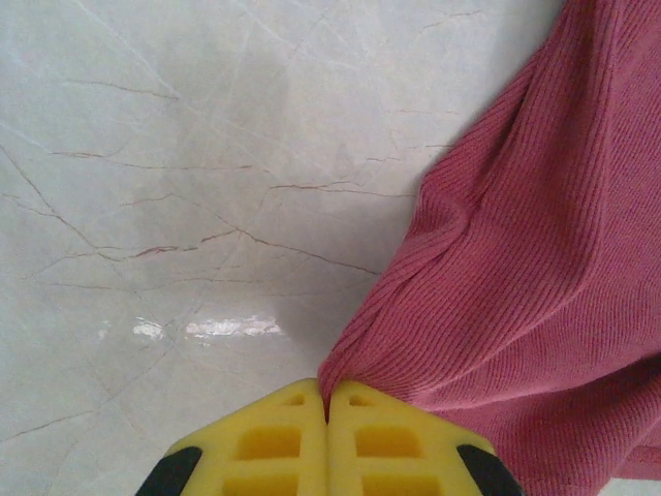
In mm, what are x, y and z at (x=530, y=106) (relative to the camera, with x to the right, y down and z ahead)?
(57, -39, 111)

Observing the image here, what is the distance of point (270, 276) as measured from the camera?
0.119 metres

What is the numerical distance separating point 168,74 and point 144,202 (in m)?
0.032

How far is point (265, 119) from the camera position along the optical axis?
0.342 ft

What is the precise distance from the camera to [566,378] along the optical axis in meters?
0.127

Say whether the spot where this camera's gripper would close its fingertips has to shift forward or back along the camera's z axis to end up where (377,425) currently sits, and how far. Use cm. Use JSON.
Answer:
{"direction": "back", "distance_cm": 2.2}

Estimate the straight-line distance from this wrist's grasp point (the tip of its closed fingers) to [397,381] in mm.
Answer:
19

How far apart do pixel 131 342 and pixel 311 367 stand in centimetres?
5.5

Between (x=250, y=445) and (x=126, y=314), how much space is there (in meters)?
0.062

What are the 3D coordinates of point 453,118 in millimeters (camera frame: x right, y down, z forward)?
(37, -37, 115)

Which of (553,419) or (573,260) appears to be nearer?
(573,260)

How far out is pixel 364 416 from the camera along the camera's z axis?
7.2 cm

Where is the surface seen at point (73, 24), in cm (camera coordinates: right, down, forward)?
(-5.6, -5.0, 8.9)

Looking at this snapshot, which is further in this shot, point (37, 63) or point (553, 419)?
point (553, 419)

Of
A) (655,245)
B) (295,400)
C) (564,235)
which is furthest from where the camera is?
(655,245)

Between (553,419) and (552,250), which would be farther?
(553,419)

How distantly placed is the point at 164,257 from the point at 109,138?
1.29 inches

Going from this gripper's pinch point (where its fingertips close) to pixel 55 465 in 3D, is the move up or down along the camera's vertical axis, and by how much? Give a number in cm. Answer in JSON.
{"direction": "down", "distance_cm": 3.1}

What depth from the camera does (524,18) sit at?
0.363 ft

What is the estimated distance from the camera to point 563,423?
142 mm

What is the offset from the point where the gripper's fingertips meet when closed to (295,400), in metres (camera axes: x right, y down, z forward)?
(-0.007, -0.005, -0.012)

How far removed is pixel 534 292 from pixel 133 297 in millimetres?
107

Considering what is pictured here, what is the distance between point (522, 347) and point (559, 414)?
1.81 inches

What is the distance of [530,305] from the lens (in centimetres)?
10.3

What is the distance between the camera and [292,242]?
11.7 centimetres

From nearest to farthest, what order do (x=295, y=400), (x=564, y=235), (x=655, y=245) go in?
1. (x=295, y=400)
2. (x=564, y=235)
3. (x=655, y=245)

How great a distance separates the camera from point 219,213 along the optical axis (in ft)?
0.359
